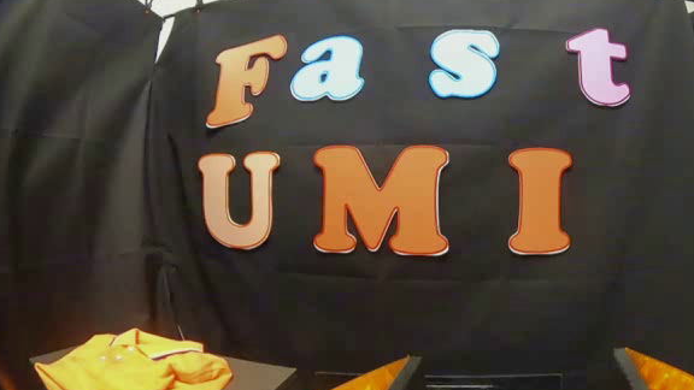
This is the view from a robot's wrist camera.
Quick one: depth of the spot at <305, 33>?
1204 millimeters
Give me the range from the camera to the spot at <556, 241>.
899 millimeters
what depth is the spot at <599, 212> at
867 millimeters
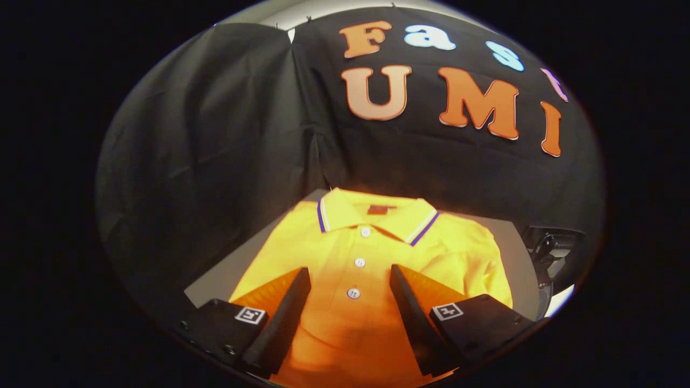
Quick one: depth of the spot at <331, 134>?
846 millimeters
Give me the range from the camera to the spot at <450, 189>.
716 millimeters
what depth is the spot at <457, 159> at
634 millimeters
